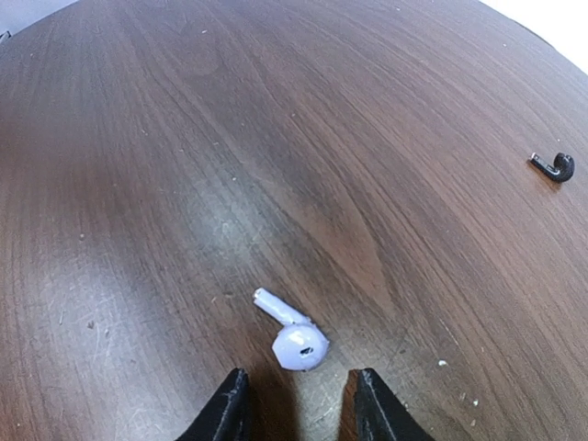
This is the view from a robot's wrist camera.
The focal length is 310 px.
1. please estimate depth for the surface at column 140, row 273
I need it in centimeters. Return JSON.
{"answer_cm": 11.5}
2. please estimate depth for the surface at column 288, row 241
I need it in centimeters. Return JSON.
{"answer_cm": 12.4}
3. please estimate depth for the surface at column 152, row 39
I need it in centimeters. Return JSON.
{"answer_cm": 22.3}
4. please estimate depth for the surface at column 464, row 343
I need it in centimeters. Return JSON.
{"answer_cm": 10.2}
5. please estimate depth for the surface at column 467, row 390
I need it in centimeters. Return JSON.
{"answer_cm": 9.2}
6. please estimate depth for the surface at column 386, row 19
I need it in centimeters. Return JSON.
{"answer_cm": 24.7}
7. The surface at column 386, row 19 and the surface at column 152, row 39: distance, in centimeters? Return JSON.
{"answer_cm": 21.6}
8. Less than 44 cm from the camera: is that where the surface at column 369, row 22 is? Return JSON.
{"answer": true}
